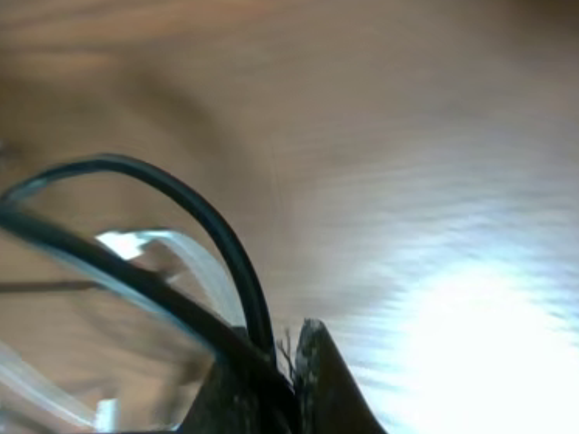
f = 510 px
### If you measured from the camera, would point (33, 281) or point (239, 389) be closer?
In the depth comparison of point (33, 281) and point (239, 389), the closer one is point (239, 389).

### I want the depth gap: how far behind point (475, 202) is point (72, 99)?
The difference in camera distance, point (72, 99) minus point (475, 202), is 3.3 inches.

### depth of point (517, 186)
The camera is separated from point (517, 186) by 6.5 inches.

